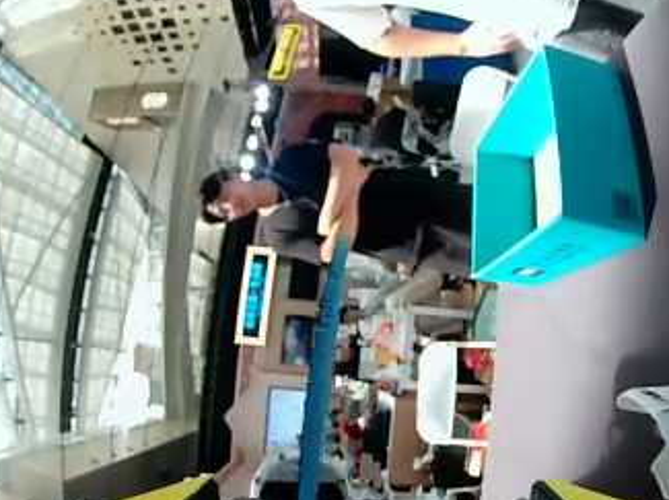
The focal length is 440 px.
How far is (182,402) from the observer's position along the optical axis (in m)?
6.45

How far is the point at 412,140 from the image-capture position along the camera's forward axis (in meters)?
3.93

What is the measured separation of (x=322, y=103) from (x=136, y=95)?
273.9 cm

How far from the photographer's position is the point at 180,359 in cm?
644.2

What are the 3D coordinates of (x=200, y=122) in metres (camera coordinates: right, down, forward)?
(-2.001, -1.956, 6.113)

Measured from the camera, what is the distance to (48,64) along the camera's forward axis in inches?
171.47

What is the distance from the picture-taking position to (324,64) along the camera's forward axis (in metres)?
5.95

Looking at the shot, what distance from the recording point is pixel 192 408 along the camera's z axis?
6.64 meters

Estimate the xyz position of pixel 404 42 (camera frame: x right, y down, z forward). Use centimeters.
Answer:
(16.0, -52.9, 99.3)

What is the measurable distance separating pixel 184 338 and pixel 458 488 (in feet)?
17.00

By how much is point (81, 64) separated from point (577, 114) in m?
6.48

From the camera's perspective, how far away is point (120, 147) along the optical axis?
5.76m

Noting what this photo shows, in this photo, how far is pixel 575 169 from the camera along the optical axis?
0.49 metres

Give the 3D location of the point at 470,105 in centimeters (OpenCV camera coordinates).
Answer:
(48.9, -55.6, 151.2)

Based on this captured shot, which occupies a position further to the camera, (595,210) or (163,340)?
(163,340)

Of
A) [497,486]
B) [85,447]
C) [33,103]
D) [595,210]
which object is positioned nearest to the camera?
[595,210]

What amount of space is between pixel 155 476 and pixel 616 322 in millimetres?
6995

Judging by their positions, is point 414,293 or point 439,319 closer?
point 439,319

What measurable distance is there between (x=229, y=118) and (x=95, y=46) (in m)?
2.48

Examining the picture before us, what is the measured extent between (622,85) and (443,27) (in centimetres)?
294.1

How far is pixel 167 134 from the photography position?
5839 mm

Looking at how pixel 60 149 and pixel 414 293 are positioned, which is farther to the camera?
pixel 60 149

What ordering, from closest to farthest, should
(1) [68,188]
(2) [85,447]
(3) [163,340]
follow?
1. (2) [85,447]
2. (1) [68,188]
3. (3) [163,340]
